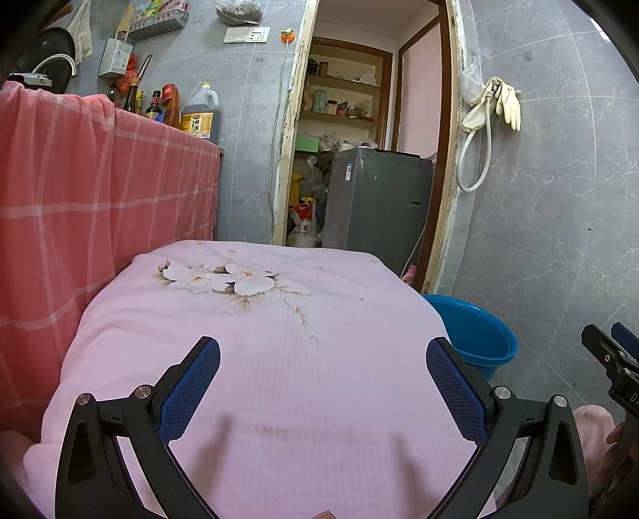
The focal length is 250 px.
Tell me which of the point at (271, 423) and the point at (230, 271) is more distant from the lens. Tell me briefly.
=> the point at (230, 271)
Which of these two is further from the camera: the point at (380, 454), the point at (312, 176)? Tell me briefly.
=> The point at (312, 176).
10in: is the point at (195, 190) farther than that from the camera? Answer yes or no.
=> yes
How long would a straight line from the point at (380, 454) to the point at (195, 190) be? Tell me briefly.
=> About 25.7in, straight-line.
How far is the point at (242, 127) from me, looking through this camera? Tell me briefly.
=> It's roughly 29.7in from the lens.
